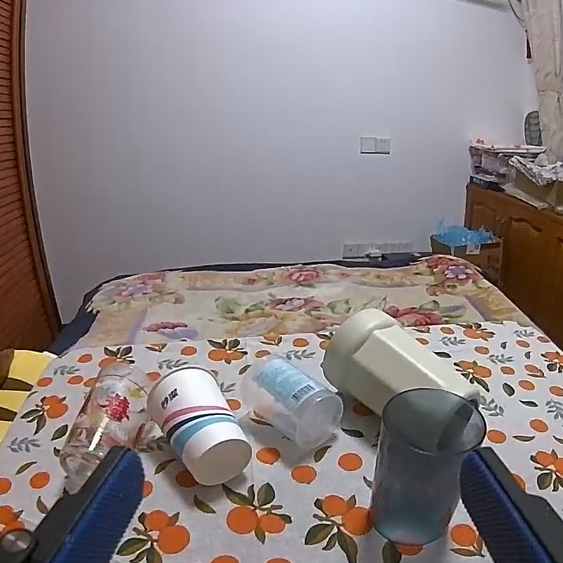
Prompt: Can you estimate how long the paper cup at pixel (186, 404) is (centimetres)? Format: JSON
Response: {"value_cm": 10.1}

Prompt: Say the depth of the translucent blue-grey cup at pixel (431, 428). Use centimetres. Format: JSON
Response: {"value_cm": 24.2}

